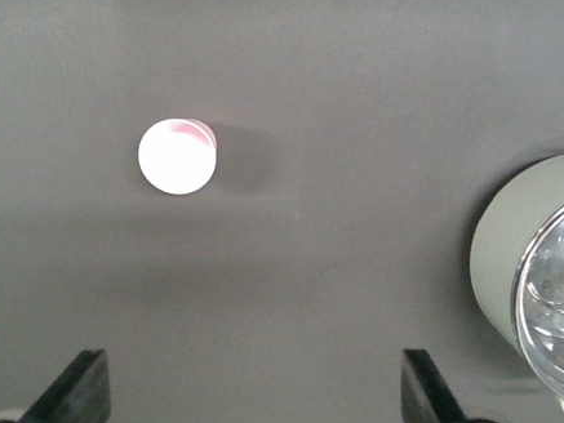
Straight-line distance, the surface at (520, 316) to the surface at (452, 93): 25.0 cm.
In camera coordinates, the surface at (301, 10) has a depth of 53.7 cm.
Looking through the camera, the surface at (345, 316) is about 62.6 cm away.
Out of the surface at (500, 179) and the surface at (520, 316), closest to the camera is the surface at (520, 316).
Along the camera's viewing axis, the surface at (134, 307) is 61.8 cm out.
